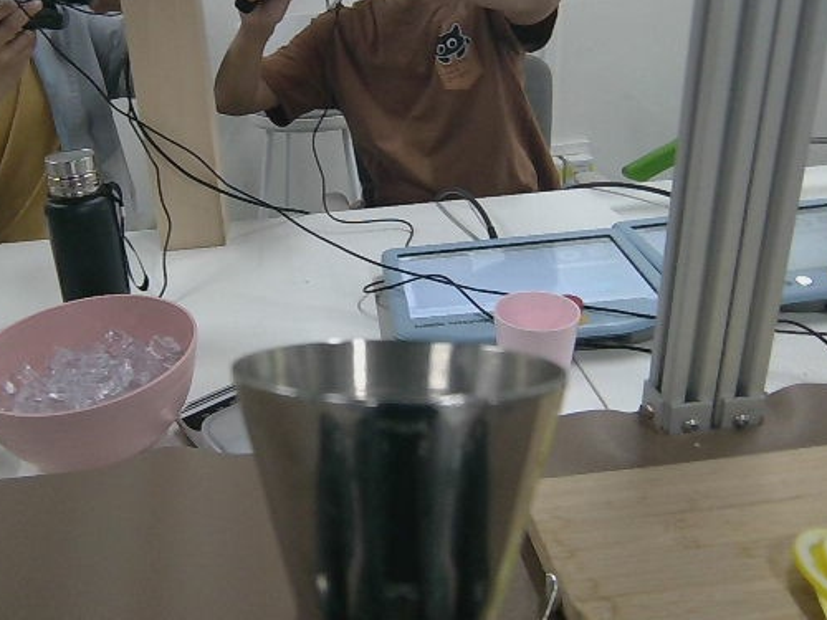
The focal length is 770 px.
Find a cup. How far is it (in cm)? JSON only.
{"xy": [538, 323], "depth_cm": 72.2}
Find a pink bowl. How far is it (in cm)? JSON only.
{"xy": [105, 434], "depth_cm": 59.5}
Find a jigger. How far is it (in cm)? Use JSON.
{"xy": [402, 450], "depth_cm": 17.8}
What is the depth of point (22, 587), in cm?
42.0
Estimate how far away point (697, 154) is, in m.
0.425
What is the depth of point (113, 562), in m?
0.431
